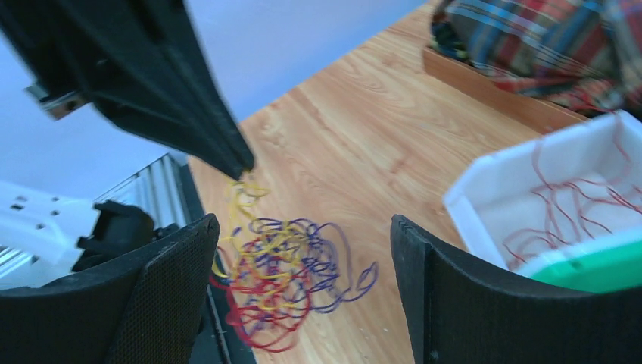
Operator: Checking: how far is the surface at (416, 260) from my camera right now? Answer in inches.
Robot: 4.3 in.
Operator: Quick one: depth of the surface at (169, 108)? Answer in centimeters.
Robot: Roughly 15.3 cm from the viewpoint.
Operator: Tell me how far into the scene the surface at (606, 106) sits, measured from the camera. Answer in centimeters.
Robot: It's roughly 31.9 cm from the lens.
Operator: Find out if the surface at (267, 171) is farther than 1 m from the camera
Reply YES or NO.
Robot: NO
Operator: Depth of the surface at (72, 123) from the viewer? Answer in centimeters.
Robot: The camera is 57.3 cm from the surface at (72, 123).
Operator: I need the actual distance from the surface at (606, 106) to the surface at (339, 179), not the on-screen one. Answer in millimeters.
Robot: Best guess: 310 mm.
